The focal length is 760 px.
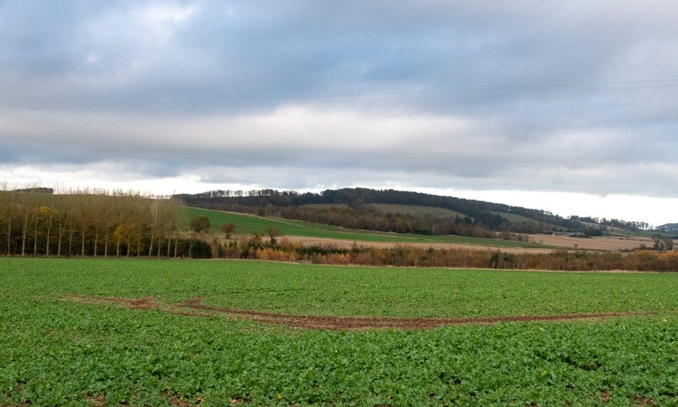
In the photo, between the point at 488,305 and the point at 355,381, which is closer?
the point at 355,381

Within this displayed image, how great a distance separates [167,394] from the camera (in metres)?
14.0

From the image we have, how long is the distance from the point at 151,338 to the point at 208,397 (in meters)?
7.65

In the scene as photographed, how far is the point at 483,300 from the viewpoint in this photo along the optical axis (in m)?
37.4

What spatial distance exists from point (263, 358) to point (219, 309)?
15.6 metres

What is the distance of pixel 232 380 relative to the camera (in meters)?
14.9

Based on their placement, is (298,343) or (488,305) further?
(488,305)

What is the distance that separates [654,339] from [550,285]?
29.2 m

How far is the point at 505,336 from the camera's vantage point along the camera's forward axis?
19.6 metres

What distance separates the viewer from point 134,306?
3257 centimetres

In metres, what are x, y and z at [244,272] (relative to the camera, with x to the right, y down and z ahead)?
(-6.92, 5.41, 56.81)

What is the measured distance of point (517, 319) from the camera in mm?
30188

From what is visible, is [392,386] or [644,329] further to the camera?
[644,329]

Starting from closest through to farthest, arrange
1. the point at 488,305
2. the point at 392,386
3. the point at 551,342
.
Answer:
1. the point at 392,386
2. the point at 551,342
3. the point at 488,305

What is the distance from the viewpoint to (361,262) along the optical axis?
79083 mm

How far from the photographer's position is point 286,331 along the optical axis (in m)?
24.1

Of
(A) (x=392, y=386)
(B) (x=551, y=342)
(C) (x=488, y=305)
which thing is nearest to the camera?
(A) (x=392, y=386)

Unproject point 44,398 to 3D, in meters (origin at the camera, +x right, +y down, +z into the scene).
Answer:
(-5.16, 3.49, 13.47)

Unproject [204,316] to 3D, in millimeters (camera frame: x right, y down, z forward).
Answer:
(-5026, 4388, 28742)

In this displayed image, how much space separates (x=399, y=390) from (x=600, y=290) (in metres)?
34.4

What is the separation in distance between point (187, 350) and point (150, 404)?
5240 mm

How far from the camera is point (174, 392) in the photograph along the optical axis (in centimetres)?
1415

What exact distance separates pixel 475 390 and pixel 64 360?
9.08m
